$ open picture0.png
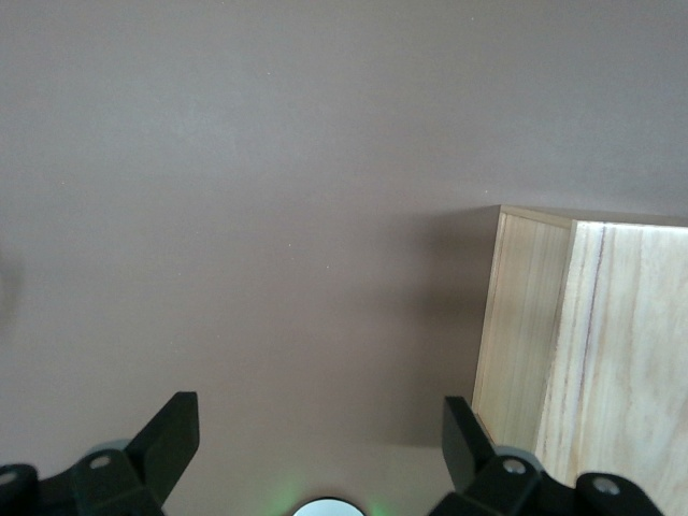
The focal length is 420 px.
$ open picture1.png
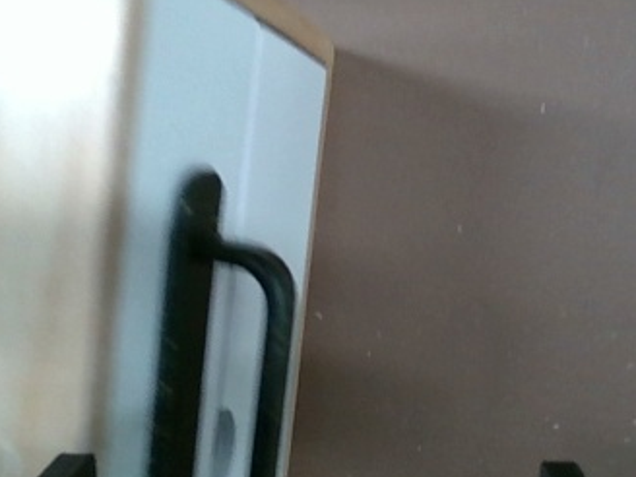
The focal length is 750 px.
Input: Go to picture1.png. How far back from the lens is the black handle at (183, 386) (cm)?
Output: approx. 21.5 centimetres
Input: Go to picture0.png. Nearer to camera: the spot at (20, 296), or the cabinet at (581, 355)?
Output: the cabinet at (581, 355)
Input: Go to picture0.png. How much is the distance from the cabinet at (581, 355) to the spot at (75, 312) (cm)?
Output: approx. 71.5 centimetres
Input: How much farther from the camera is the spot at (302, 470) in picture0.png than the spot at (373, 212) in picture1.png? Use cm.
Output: 33.5 centimetres
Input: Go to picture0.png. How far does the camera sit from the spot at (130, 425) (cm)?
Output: approx. 69.8 centimetres
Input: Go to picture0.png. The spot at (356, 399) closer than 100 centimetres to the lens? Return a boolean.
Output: true
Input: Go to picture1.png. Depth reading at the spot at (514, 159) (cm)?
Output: approx. 36.2 centimetres
